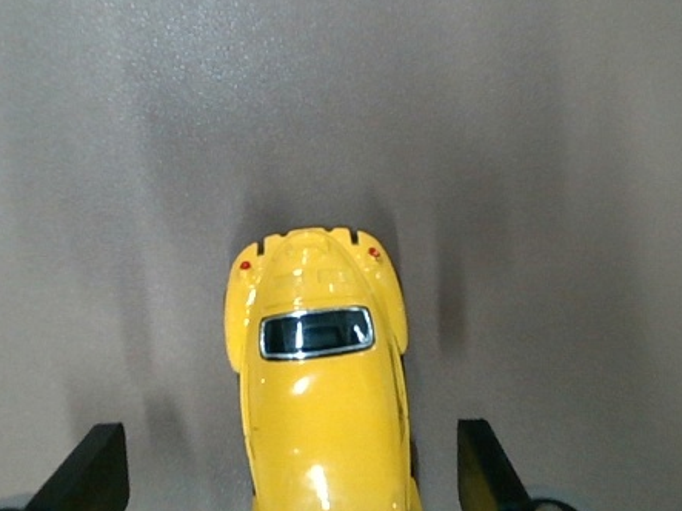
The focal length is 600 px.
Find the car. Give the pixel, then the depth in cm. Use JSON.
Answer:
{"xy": [325, 411], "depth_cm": 13.9}

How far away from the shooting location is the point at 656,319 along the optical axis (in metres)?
0.18

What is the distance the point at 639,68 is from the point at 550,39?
0.088ft

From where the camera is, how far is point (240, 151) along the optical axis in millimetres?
161

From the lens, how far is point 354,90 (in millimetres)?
160

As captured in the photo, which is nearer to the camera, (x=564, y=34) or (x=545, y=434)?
(x=564, y=34)

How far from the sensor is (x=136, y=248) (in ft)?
0.54

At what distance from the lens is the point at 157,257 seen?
0.17m

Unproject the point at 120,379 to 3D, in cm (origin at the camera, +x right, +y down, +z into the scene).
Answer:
(-6.3, 3.5, 17.1)

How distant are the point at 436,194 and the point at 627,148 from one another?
0.183 ft

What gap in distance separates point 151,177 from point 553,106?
11.3 cm

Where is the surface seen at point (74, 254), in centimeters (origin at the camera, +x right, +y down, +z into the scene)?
(-7.4, 0.0, 16.4)

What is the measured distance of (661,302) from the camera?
0.579 feet

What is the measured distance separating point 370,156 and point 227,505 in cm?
11.1

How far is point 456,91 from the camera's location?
161 mm

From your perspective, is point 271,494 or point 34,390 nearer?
point 271,494

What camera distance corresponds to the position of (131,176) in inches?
6.32
